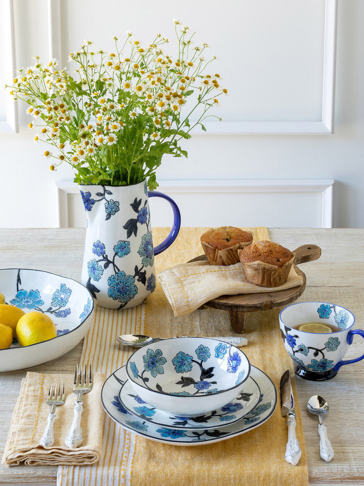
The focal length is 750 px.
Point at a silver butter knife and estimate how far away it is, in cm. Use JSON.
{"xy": [290, 418], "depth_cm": 112.4}
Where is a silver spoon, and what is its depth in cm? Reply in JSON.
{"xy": [149, 340], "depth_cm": 134.0}
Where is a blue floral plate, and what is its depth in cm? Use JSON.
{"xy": [185, 433], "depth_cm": 108.2}
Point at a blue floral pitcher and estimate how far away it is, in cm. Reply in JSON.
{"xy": [121, 244], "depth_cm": 141.4}
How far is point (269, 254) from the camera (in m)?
1.45
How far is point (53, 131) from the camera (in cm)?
130.9
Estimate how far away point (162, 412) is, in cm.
110.8
